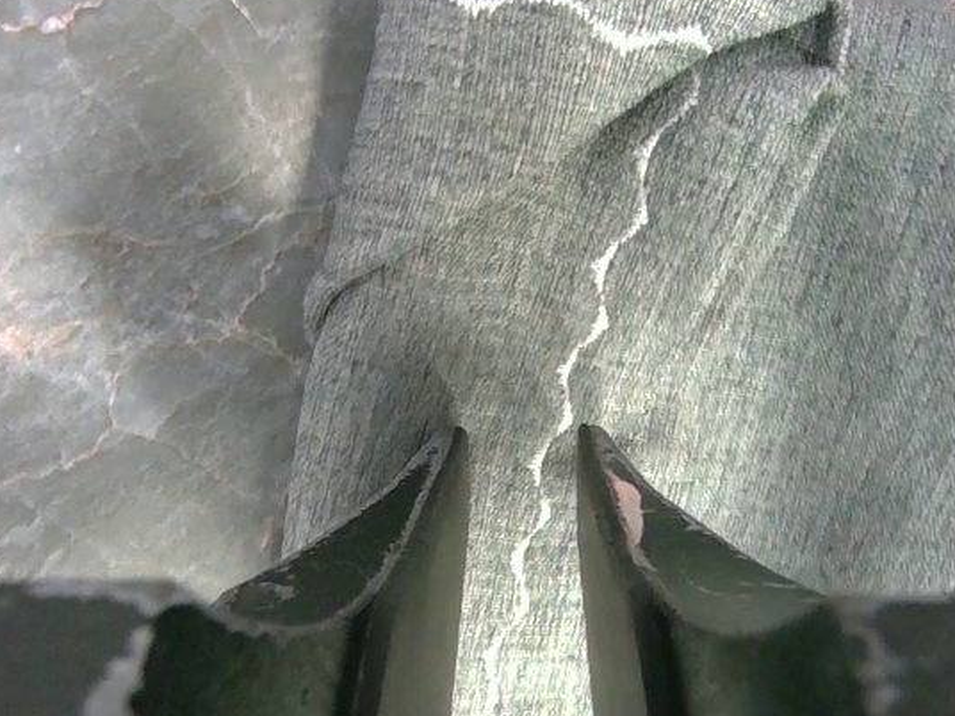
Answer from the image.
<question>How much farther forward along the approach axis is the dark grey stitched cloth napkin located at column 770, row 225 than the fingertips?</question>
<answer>31 mm.</answer>
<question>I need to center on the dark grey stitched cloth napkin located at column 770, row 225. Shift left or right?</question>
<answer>Right.</answer>
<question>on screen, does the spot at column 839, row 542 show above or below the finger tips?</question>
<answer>Below.</answer>
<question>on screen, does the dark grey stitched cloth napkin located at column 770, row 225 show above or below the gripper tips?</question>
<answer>Above.</answer>
